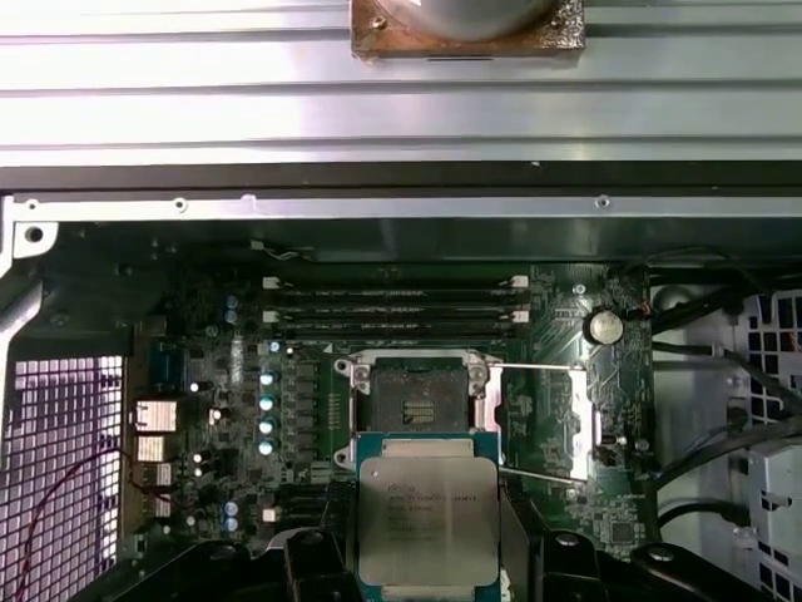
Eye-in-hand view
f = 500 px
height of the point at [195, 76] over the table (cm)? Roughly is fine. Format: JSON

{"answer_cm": 0}

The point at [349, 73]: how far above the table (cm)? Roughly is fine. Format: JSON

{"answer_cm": 0}

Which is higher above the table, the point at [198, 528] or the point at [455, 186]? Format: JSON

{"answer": "point at [455, 186]"}

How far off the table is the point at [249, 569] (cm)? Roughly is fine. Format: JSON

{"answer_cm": 22}

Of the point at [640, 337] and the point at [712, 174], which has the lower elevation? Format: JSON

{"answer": "point at [640, 337]"}

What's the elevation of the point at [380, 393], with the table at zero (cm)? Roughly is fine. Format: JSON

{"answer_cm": 2}

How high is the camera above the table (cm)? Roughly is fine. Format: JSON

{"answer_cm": 32}

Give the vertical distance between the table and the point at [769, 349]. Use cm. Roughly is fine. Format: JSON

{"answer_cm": 3}

